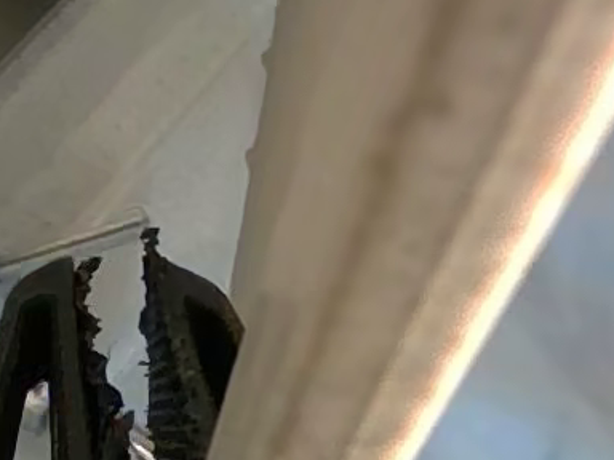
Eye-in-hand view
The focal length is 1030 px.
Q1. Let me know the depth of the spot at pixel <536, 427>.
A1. 59.5 cm.

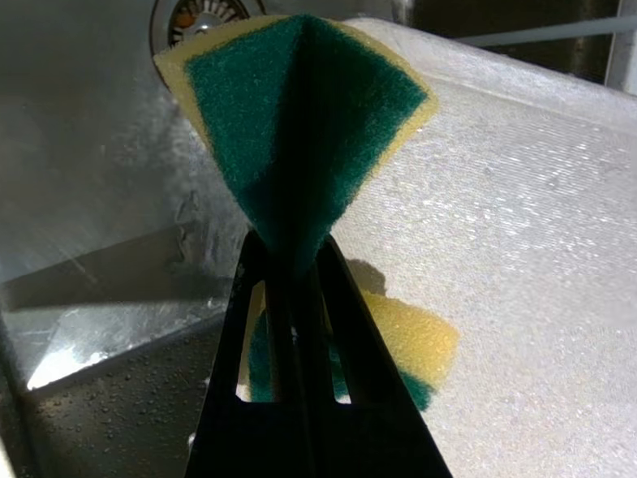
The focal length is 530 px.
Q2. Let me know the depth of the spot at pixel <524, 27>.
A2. 52.7 cm.

